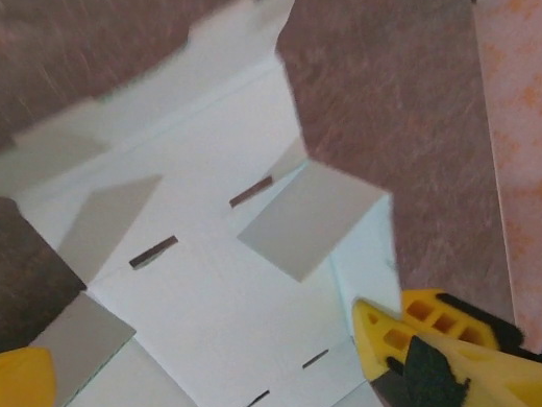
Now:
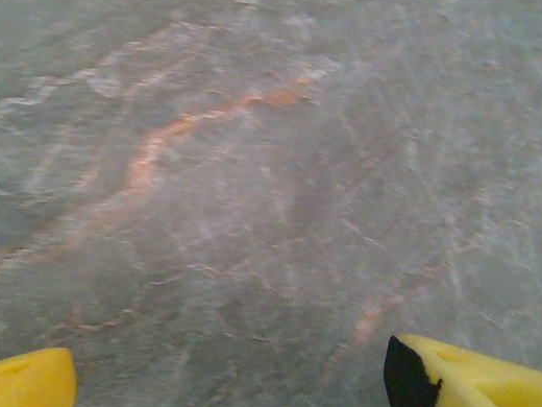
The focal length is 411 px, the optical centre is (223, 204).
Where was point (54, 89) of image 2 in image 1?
out of view
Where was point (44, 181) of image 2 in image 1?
out of view
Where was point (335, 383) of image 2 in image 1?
[38, 279]
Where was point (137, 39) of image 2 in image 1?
out of view
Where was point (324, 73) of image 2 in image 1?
[21, 36]
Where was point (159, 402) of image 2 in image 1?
out of view
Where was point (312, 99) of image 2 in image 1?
[8, 55]
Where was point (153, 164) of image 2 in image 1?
out of view
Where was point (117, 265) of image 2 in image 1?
out of view
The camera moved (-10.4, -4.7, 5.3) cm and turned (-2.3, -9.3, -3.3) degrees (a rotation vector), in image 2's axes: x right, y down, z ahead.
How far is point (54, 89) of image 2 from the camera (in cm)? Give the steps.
In image 1: out of view, so can't triangulate
Depth by eye ~ 11.9 cm
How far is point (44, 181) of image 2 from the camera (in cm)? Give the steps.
In image 1: out of view, so can't triangulate
Depth by eye ~ 11.7 cm
